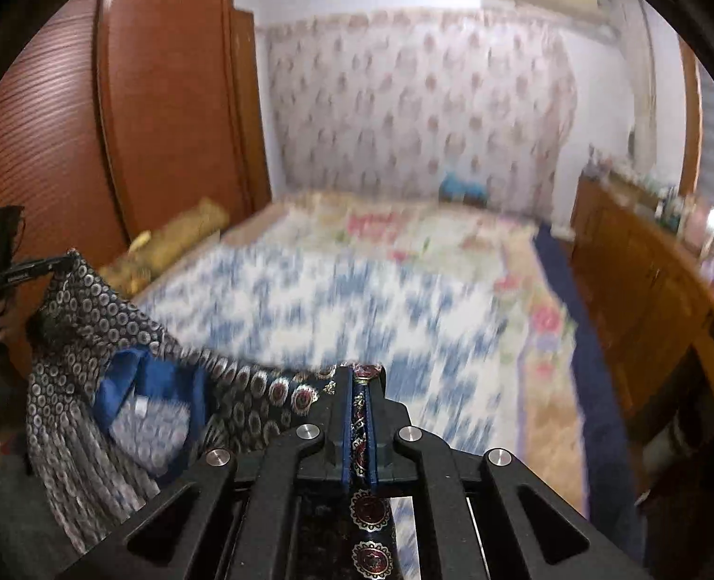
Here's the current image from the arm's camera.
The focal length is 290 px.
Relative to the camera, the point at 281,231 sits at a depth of 120.9 centimetres.
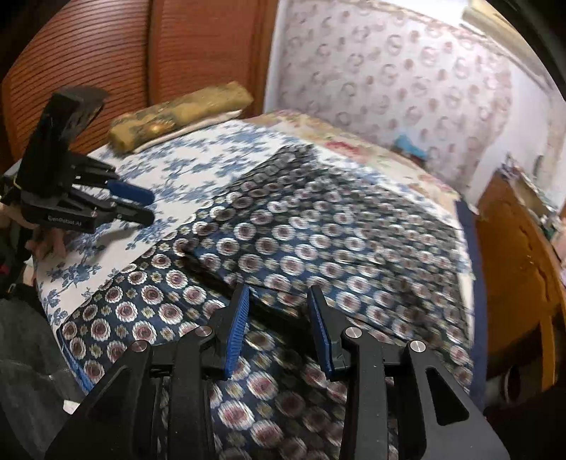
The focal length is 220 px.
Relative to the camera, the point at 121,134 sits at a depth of 28.0 centimetres.
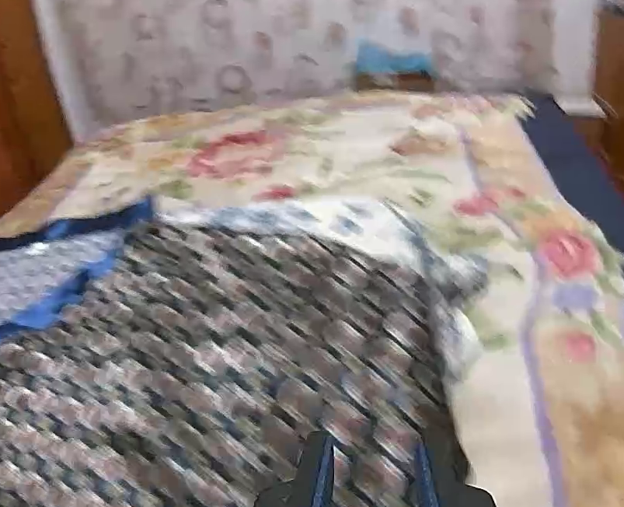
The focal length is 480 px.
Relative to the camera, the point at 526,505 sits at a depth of 36.8 centimetres.
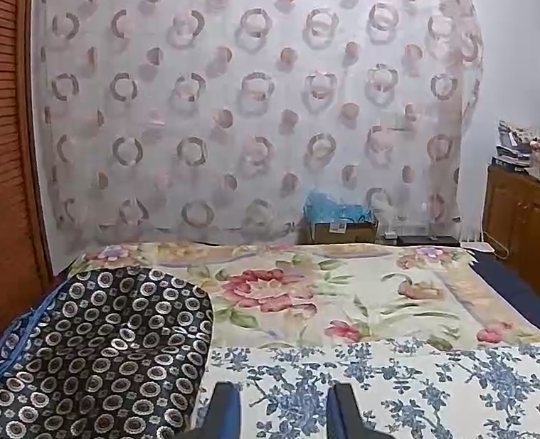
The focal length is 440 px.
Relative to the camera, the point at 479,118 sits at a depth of 215.8 centimetres.
